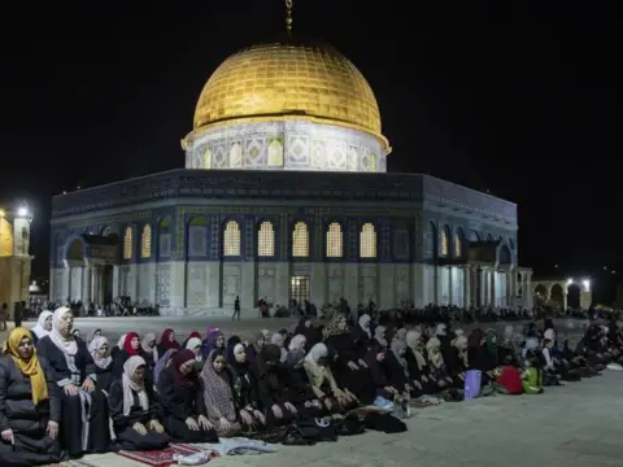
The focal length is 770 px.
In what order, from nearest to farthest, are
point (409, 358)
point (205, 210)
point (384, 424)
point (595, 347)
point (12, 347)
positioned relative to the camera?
point (12, 347), point (384, 424), point (409, 358), point (595, 347), point (205, 210)

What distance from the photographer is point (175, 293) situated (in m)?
33.8

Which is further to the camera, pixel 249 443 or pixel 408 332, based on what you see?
pixel 408 332

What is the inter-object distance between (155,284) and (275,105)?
36.7ft

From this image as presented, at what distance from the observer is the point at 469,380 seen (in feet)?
37.9

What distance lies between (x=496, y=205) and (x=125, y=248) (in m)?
20.6

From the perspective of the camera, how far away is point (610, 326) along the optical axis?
18.2 m

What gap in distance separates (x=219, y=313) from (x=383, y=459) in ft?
87.7

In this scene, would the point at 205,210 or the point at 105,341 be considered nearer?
the point at 105,341

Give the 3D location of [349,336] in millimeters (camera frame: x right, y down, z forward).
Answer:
(577, 1559, 11670)

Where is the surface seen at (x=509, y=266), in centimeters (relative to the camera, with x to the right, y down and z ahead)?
(1041, 174, 4095)

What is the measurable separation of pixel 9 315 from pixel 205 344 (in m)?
19.7

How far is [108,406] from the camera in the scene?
765 cm

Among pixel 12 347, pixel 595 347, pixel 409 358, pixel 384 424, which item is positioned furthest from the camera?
pixel 595 347

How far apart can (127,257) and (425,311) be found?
49.1ft

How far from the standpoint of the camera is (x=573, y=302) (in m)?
58.9

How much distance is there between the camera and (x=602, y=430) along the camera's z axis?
8871mm

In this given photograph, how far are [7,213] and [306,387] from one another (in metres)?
25.1

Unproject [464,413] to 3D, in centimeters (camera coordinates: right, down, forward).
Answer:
(196, 231, 997)

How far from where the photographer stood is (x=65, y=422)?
726 centimetres

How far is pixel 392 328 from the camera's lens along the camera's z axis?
1345cm

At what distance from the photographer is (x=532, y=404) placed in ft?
35.6

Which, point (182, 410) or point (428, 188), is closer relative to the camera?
point (182, 410)
